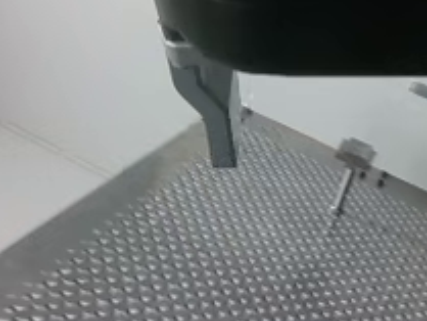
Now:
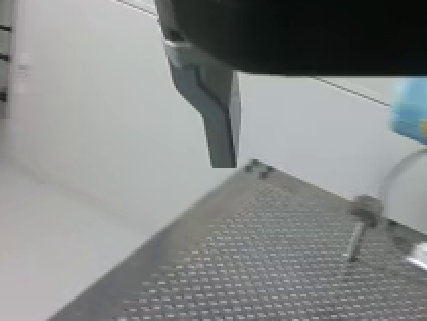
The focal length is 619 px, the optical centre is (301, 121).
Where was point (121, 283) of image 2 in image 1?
[67, 231]
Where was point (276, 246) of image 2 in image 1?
[253, 195]
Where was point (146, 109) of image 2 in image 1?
[119, 52]
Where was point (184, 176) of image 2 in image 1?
[161, 126]
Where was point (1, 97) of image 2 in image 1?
out of view
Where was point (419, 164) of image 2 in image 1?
[414, 116]
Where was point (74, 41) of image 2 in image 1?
out of view
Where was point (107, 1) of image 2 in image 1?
out of view
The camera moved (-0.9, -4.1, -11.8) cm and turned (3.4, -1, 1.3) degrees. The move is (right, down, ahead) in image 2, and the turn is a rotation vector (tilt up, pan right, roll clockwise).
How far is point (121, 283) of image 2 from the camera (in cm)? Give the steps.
Match in image 1: (67, 231)
Lens distortion: small
Corrected for the turn = (67, 231) rotated by (-3.4, 1, -1.3) degrees = (79, 274)
Disparity in x = 79 - 121 = -42 px
Pixels from centre = 79 - 301 = -222 px
Depth = (focal length * move right - pixels from centre * move ahead) / disparity = (619 * (-0.9) - (-222) * (-11.8)) / (-42) = (-557.1 - 2619.6) / (-42) = -3176.7 / (-42) = 75.6 cm
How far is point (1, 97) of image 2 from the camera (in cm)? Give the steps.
Match in image 1: out of view, so can't triangulate
Depth by eye: about 224.8 cm
